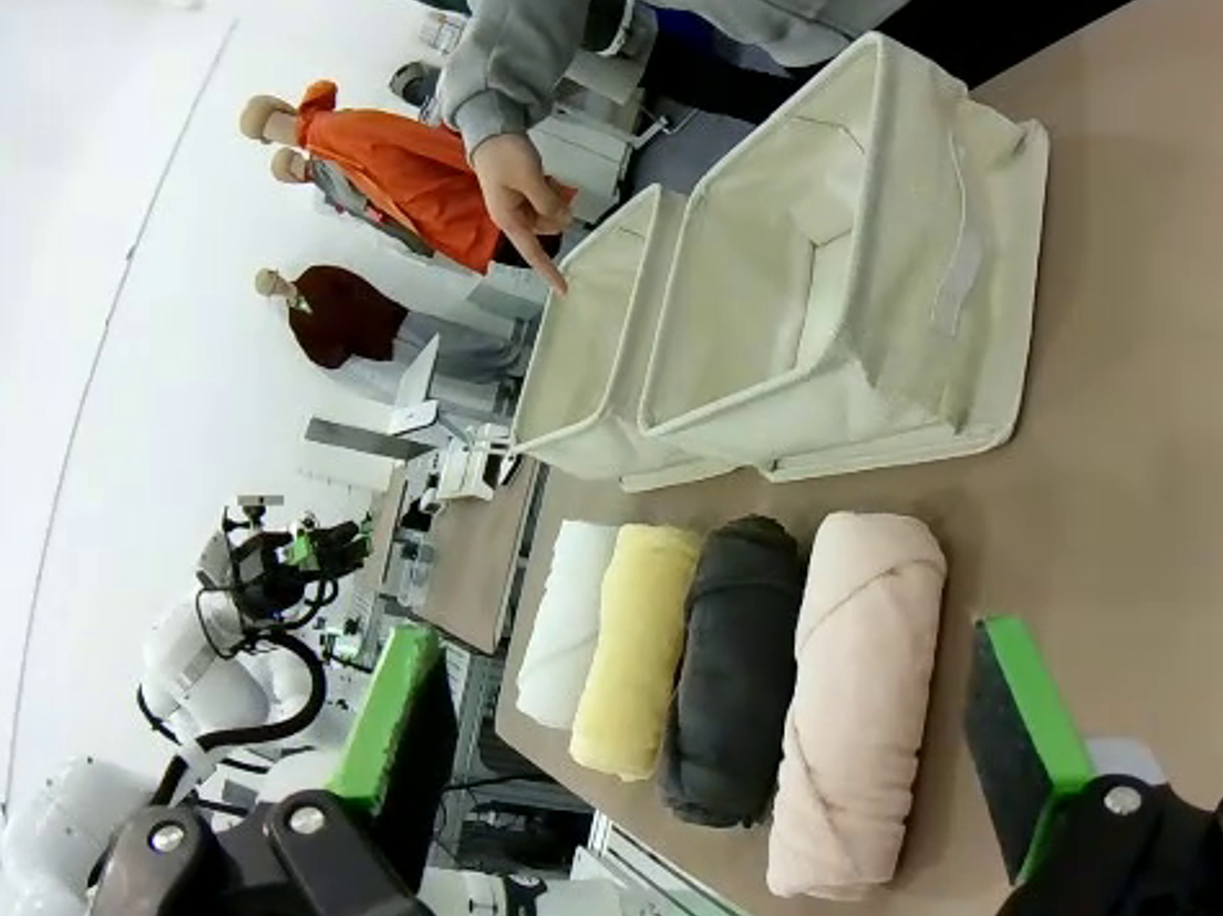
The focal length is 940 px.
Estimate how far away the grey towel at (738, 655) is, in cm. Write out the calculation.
Physical span ≈ 21.4 cm
Edge pixels: (709, 828), (762, 517)
Span in the image = √((762 - 709)² + (828 - 517)²) = 315 px
Depth = focal length × physical span / span in the image = 940 × 21.4 / 315 = 63.9 cm
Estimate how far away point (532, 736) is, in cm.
104.2
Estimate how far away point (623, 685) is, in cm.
73.0
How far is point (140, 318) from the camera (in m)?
4.069
